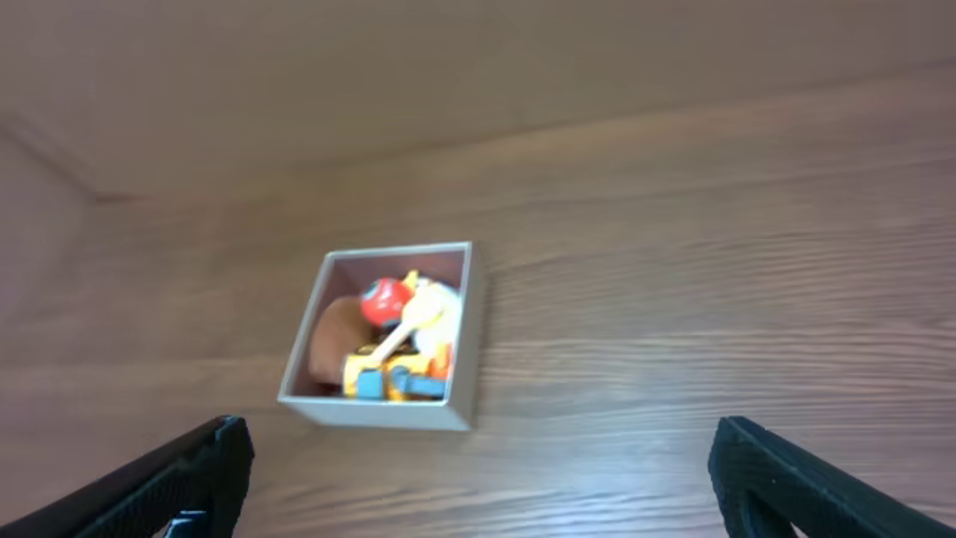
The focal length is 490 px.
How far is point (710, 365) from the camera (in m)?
0.503
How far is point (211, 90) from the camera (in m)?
0.773
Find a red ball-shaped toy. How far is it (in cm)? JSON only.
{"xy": [386, 298], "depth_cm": 55.5}
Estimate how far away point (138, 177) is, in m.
0.957
